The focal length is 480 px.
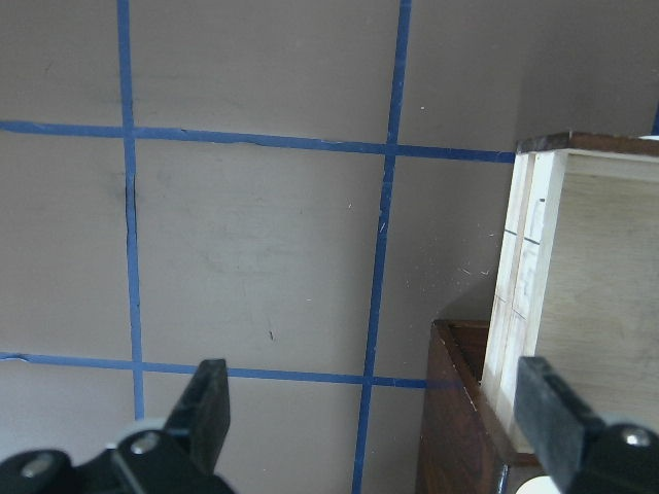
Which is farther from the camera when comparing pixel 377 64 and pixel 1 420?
pixel 1 420

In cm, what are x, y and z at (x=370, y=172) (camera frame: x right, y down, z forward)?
(3.0, -6.7, 44.2)

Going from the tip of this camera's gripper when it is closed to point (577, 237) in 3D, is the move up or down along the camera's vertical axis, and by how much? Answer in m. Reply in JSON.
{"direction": "up", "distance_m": 0.045}

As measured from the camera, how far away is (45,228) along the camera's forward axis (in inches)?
17.97

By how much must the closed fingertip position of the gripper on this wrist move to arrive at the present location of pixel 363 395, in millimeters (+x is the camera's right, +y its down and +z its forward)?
(16, 117, 342)

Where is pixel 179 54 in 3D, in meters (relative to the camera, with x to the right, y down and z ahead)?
(-0.137, -0.166, 0.416)

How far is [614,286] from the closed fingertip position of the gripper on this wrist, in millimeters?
258

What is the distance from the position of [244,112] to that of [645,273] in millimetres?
342

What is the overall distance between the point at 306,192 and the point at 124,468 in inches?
14.51

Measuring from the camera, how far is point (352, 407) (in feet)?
1.65

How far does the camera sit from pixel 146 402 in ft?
1.65

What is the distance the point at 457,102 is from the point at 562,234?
158 mm

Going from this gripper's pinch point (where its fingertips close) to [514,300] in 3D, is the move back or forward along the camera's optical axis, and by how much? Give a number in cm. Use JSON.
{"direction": "forward", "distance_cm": 16.5}

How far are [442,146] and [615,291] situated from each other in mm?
186

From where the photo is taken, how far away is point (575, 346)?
0.35 meters

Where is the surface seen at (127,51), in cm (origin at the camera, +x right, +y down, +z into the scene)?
(-18.2, -16.8, 41.6)

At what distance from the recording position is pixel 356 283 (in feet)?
1.54

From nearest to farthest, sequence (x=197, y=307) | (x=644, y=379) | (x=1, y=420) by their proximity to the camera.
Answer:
(x=644, y=379), (x=197, y=307), (x=1, y=420)

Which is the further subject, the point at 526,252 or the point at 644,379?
the point at 644,379

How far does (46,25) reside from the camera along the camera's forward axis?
16.16 inches

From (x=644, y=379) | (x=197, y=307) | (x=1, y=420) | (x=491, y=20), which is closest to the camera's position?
(x=644, y=379)

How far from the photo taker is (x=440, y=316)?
478 mm

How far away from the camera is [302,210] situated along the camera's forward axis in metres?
0.45

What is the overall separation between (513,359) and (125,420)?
16.01 inches

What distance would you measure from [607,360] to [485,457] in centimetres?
11.9

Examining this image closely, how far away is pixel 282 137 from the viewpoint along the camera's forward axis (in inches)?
17.10
